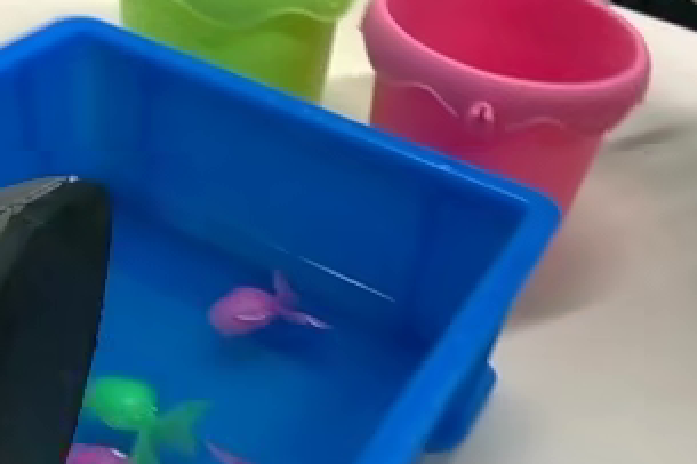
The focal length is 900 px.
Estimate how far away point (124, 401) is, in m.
0.270
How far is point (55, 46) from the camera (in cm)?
30.6
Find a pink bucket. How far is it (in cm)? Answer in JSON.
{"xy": [567, 60], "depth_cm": 37.9}
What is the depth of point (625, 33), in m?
0.355
